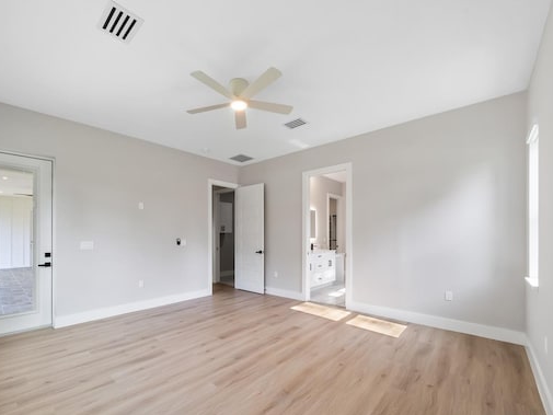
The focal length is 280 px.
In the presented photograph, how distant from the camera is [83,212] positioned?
3.89 m

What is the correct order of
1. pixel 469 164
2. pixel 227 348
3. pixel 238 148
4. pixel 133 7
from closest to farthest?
pixel 133 7 < pixel 227 348 < pixel 469 164 < pixel 238 148

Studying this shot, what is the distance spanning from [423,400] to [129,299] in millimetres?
4088

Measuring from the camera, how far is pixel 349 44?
8.07 feet

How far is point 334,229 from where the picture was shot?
878 cm

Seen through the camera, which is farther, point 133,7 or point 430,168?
point 430,168

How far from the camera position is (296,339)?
137 inches

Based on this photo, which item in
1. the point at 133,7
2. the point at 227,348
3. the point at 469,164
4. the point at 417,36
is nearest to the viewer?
the point at 133,7

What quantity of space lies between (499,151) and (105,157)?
541 centimetres

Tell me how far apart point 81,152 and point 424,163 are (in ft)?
16.4

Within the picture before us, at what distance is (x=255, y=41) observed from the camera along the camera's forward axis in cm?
234

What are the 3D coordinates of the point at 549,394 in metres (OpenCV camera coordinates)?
(1.96, 1.36, 2.25)

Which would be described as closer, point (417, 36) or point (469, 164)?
point (417, 36)

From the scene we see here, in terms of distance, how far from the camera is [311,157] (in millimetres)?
5390

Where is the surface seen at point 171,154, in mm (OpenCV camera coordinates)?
(-2008, -993, 5122)

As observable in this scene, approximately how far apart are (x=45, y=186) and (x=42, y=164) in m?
0.31

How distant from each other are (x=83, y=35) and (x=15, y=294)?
3.36 metres

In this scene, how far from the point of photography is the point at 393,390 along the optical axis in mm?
2481

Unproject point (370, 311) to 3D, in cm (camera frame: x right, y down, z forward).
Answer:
(144, 163, 456)

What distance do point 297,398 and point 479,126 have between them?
3815 millimetres

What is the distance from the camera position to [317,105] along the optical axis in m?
3.63

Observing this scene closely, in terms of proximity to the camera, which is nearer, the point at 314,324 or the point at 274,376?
the point at 274,376

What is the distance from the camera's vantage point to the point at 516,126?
3606 millimetres
